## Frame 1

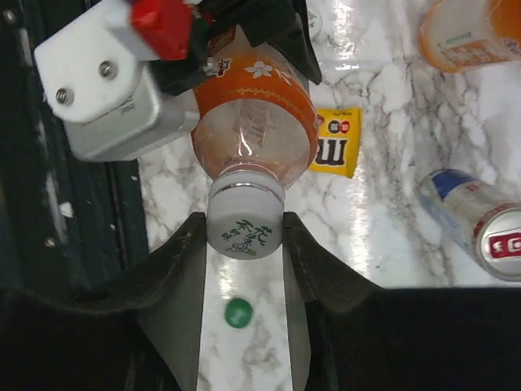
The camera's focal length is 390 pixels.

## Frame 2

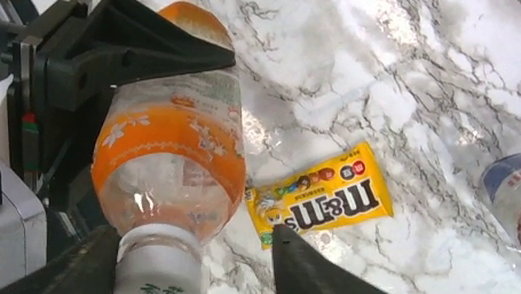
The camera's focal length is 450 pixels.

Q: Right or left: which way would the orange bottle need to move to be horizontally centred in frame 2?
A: Right
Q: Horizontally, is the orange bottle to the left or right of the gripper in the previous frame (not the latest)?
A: Right
